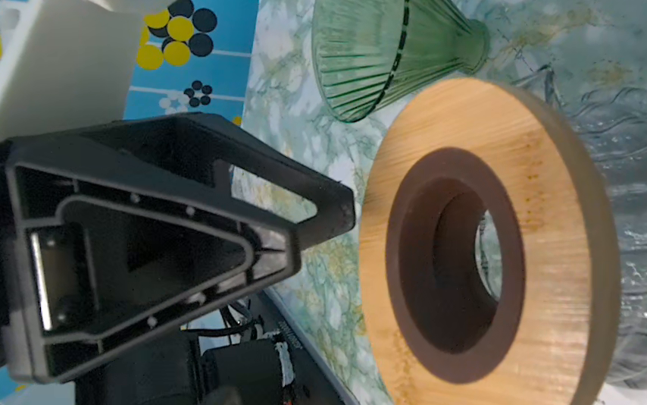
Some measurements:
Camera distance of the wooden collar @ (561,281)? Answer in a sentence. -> It's 108 mm away.
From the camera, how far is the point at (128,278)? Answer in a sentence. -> Its depth is about 195 mm.
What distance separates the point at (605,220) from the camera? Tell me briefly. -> Estimated at 106 mm.
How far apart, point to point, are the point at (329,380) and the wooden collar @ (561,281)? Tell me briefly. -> ~363 mm
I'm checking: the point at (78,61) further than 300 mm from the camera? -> Nope.
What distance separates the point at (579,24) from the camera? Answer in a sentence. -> The camera is 215 mm from the point at (579,24).
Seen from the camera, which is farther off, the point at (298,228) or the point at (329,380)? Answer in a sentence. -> The farther one is the point at (329,380).
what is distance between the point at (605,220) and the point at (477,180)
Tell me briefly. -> Close to 36 mm.
